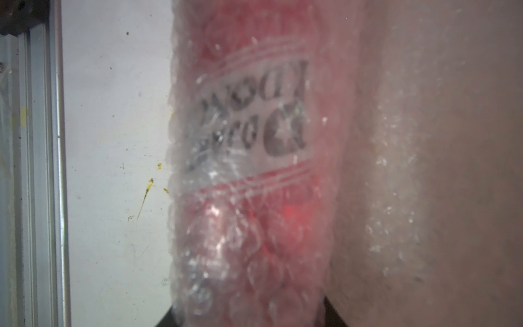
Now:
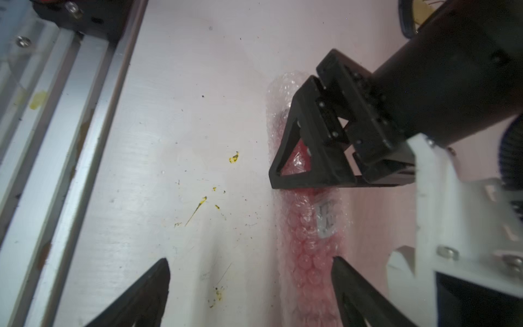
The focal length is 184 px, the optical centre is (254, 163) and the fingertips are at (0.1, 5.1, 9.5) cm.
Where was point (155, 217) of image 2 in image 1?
[110, 211]
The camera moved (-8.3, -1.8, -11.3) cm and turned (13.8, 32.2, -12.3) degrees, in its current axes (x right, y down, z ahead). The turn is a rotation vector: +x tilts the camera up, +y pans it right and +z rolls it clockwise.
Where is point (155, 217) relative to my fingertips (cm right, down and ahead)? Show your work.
Match in image 1: (110, 211)
Lens distortion: small
With the camera's turn undone = (110, 211) rotated by (-13.8, -32.2, 12.3) degrees = (-382, 270)
Shift in x = -382 - 155 = -537 px
Pixels from centre = -382 - 254 = -636 px
Depth = (focal length * move right - pixels from centre * move ahead) / shift = (184 * (-8.3) - (-636) * (-11.3)) / (-537) = (-1527.2 - 7186.8) / (-537) = -8714 / (-537) = 16.2 cm
Right of the camera ≈ -8.7 cm
Down from the camera ≈ 4.4 cm
From the fingertips = (right, down, depth) - fingertips = (-8.7, 4.4, 16.2) - (0.1, 5.1, 9.5) = (-8.8, -0.7, 6.7) cm
Between the fingers? no
